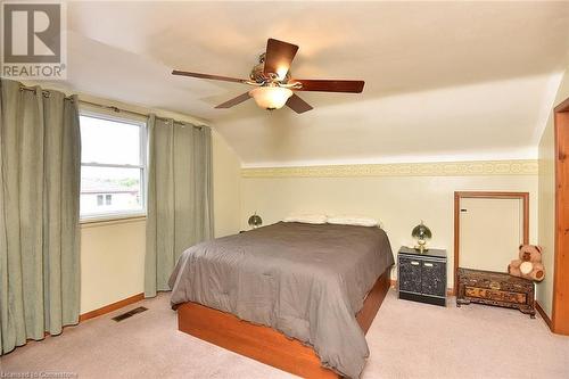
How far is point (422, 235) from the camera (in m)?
3.62
